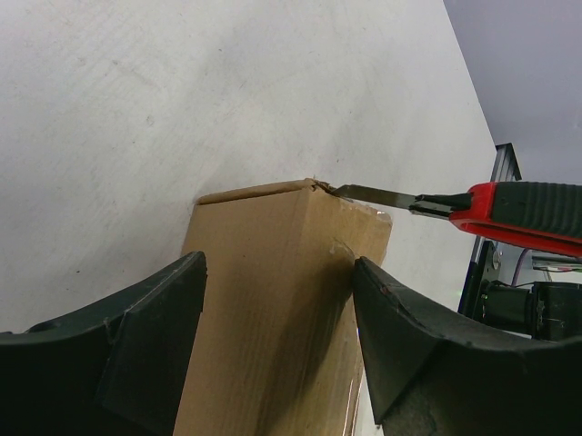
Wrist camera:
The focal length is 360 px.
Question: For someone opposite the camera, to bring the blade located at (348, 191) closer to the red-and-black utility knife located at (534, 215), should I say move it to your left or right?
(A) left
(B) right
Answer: A

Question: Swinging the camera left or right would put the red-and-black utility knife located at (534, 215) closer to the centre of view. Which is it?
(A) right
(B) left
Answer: A

